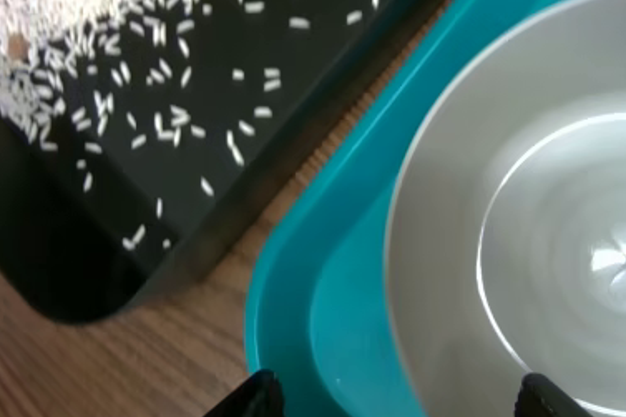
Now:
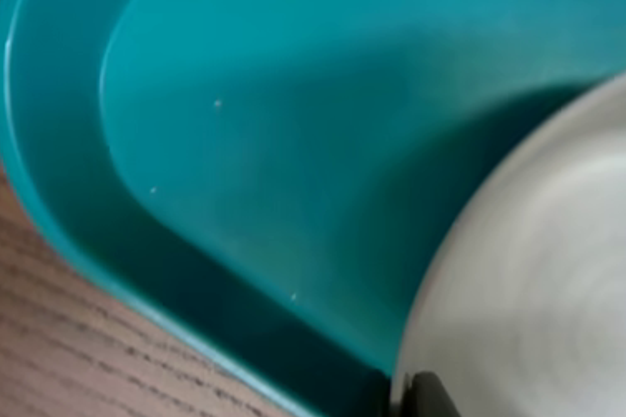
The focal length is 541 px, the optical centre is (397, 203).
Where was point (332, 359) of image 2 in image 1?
out of view
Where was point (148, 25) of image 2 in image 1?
[351, 261]
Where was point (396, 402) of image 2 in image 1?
on the gripper
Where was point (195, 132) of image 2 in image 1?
[374, 342]
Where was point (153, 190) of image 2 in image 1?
[339, 382]
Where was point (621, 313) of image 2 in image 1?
out of view
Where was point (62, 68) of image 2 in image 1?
[291, 291]
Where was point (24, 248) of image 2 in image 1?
hidden
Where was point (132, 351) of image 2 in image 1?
out of view
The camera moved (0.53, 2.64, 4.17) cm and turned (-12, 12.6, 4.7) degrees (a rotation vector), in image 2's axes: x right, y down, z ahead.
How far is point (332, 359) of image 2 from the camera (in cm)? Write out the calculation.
Same point in image 1: out of view, so can't triangulate
Depth ≈ 12.8 cm
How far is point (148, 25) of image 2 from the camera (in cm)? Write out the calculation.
Same point in image 1: (351, 261)
Lens distortion: small
Corrected for the turn = (351, 261) rotated by (12, -12.6, -4.7) degrees = (227, 156)
Parallax in y = 156 − 25 = 131 px
Pixels from centre = 156 − 203 = -47 px
Depth = (focal length × move down − pixels from centre × move ahead) / parallax = (541 × 2.64 − (-47) × 4.17) / 131 = (1428.24 − (-195.99)) / 131 = 1624.23 / 131 = 12.4 cm
